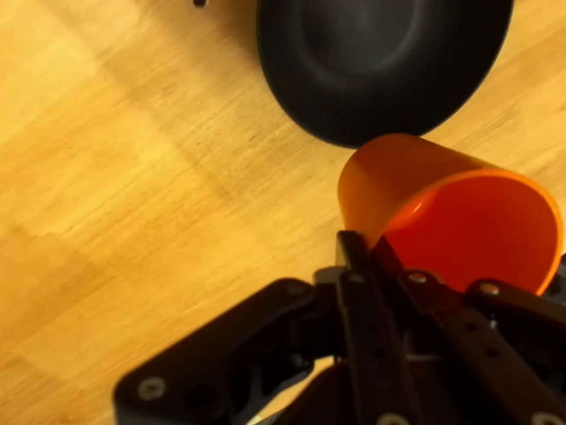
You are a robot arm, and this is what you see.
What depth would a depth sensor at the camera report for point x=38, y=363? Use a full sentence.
The distance from the camera to point x=38, y=363 comes out to 47.7 centimetres.
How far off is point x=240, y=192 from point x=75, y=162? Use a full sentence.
The vector from point x=75, y=162 to point x=240, y=192 has a length of 14.1 centimetres.
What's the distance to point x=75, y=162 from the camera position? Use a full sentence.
Point x=75, y=162 lies at roughly 36.4 centimetres from the camera.
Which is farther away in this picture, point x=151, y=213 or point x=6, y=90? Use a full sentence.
From the camera's viewpoint, the farther of point x=151, y=213 and point x=6, y=90 is point x=151, y=213.
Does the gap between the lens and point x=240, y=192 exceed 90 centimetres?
nope
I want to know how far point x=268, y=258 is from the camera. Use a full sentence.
Point x=268, y=258 has a depth from the camera of 44.6 centimetres.
